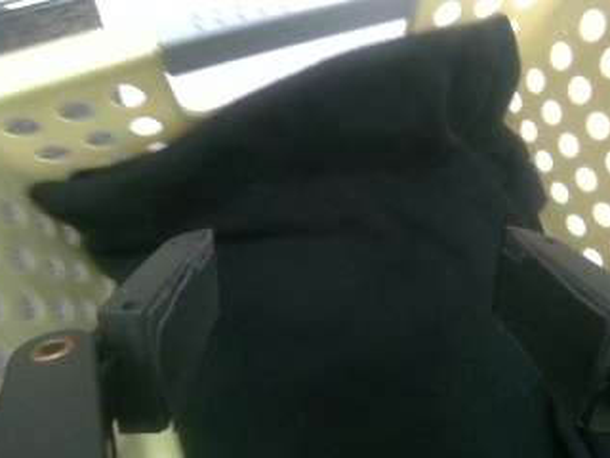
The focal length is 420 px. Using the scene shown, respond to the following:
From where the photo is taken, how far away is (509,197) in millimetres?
189

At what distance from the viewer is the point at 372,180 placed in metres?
0.189

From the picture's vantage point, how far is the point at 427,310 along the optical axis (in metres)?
0.185

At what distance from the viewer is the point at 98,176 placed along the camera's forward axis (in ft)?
0.495

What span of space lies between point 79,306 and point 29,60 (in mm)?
84

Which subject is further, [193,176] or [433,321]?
[433,321]

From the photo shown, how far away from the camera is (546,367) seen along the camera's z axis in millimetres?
82

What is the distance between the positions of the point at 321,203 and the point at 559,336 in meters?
0.122

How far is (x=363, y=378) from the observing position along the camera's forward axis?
0.179m

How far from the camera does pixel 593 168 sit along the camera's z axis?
15.4 cm

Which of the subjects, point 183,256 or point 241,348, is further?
point 241,348

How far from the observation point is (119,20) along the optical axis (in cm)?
21.0

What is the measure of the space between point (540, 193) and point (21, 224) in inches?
8.05

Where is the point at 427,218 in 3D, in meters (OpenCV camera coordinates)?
(0.057, -0.005, 0.189)

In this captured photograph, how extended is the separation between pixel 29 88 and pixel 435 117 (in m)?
0.144

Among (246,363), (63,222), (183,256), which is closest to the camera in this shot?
(183,256)

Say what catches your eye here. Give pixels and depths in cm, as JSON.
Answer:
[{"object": "basket walls", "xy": [578, 94], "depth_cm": 15.0}, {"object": "cloth", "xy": [342, 144], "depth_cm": 17.5}]

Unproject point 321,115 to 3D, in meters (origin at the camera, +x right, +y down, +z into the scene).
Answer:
(0.007, -0.045, 0.165)
